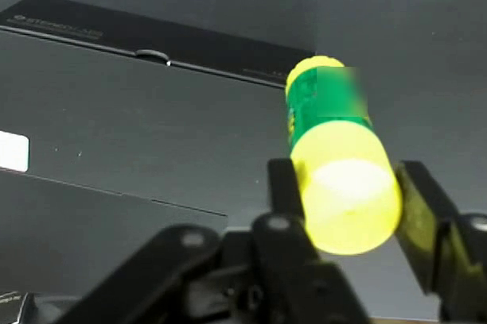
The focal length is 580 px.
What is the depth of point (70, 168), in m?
0.379
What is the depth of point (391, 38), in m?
0.402
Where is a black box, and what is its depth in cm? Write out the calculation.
Pixel: (136, 107)
Endpoints: (114, 192), (152, 19)
Size in the image = √((152 - 114)² + (192 - 19)²) = 177 px
Real size ≈ 11.9 cm
Depth = focal length × real size / size in the image = 580 × 11.9 / 177 = 39.0 cm
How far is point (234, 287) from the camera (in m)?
0.118
